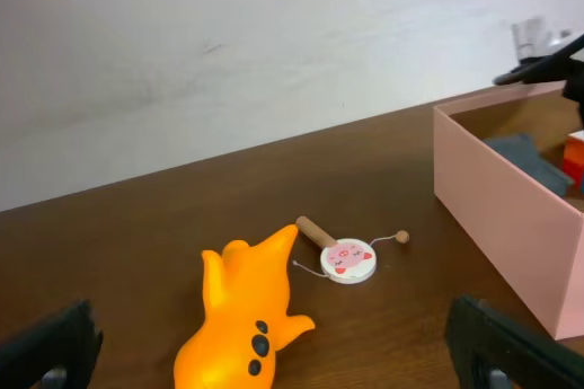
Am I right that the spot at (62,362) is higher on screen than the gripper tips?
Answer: No.
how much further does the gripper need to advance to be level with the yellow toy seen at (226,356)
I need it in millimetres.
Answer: 79 millimetres ahead.
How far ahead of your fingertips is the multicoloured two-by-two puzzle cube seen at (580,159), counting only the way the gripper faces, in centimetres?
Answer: The multicoloured two-by-two puzzle cube seen at (580,159): 25 centimetres.
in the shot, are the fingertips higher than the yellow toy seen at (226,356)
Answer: Yes.
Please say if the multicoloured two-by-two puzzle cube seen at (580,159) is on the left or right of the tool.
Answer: From what I can see, right.
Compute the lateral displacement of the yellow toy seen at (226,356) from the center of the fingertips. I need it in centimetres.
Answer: Approximately 3 centimetres to the left.
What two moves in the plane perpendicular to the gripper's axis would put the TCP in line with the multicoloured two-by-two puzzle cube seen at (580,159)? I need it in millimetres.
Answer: In gripper coordinates, pointing the fingers straight at the multicoloured two-by-two puzzle cube seen at (580,159) calls for a shift of 284 millimetres to the right and 54 millimetres down.
